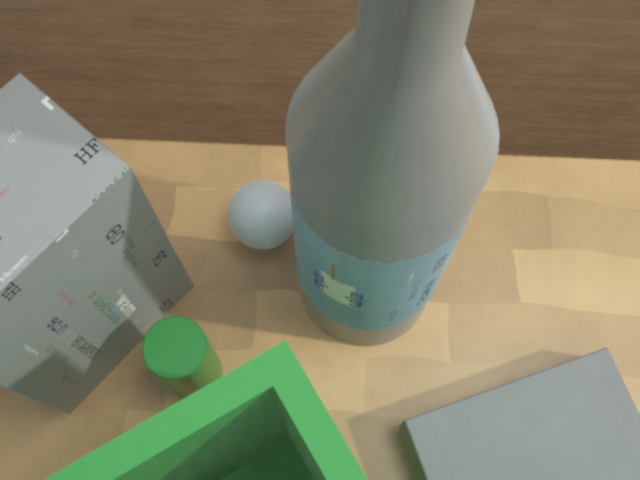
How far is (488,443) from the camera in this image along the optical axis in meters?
0.390

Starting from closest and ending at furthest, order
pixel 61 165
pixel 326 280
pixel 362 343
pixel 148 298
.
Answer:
pixel 61 165, pixel 326 280, pixel 148 298, pixel 362 343

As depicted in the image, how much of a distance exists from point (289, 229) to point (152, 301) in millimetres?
85

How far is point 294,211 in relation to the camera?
0.314m

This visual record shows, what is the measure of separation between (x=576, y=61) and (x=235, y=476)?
523mm

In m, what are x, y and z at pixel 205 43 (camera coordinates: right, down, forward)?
(-0.109, -0.186, 0.731)

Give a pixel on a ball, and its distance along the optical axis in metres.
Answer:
(261, 214), 0.422 metres

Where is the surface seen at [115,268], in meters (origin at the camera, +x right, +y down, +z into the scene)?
(-0.092, 0.013, 0.345)

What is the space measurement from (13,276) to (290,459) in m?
0.192

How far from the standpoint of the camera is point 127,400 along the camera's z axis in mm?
425

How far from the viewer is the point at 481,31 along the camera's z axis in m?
0.694

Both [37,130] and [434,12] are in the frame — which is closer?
[434,12]

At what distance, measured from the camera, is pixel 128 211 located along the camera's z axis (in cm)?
31.9

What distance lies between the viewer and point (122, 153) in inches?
18.77

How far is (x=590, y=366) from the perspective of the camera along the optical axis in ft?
1.323

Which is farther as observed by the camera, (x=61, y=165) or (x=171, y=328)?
(x=171, y=328)

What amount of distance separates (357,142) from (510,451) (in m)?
0.220

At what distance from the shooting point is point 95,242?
0.314 meters
